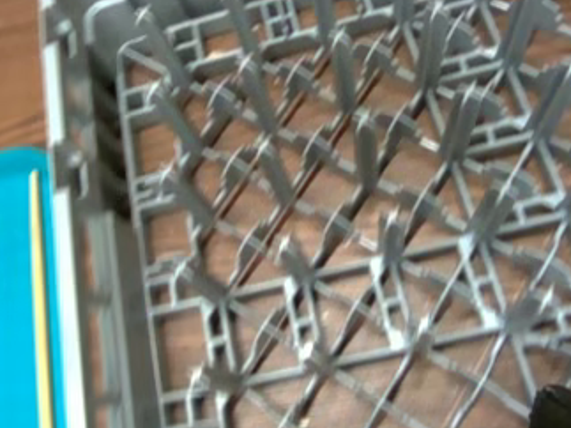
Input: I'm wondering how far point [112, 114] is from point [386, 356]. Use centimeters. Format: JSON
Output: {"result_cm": 24.2}
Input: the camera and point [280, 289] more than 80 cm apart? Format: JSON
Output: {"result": false}
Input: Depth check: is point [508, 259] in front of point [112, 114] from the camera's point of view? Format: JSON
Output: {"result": true}
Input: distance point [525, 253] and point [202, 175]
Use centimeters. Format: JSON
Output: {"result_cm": 20.9}
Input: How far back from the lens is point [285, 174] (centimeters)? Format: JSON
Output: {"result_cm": 32.0}
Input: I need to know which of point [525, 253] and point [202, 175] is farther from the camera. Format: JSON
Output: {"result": "point [202, 175]"}
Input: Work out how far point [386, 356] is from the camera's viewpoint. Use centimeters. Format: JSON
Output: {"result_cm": 33.0}
